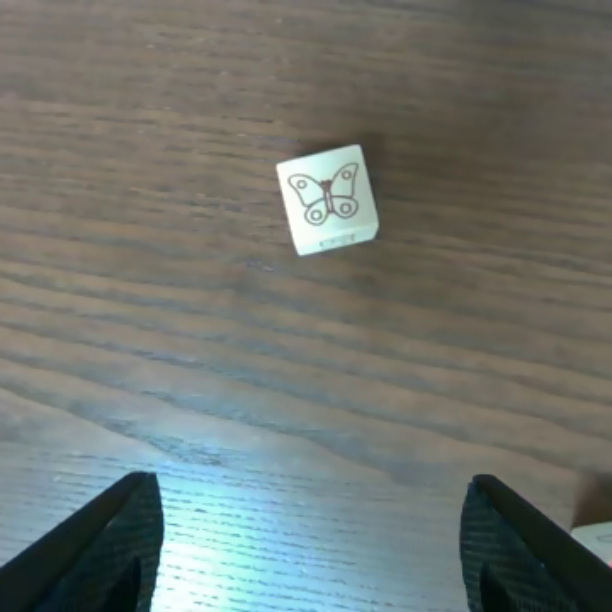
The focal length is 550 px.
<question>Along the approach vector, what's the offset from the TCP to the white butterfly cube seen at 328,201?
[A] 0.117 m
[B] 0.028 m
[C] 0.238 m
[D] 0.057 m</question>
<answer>[A]</answer>
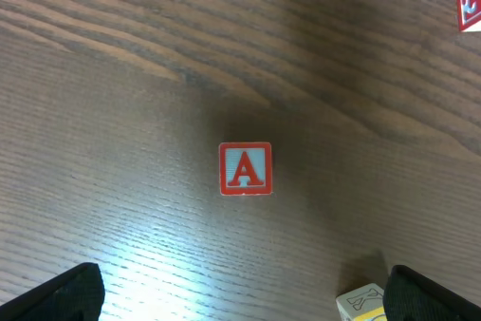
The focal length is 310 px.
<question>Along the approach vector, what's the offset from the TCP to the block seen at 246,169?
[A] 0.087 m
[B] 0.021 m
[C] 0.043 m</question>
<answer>[A]</answer>
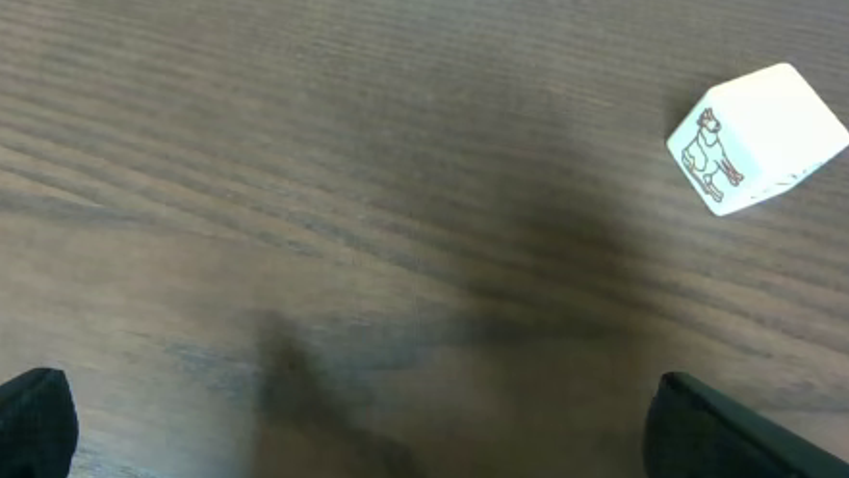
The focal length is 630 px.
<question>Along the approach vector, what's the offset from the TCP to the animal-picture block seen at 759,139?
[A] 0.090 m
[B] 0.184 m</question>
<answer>[A]</answer>
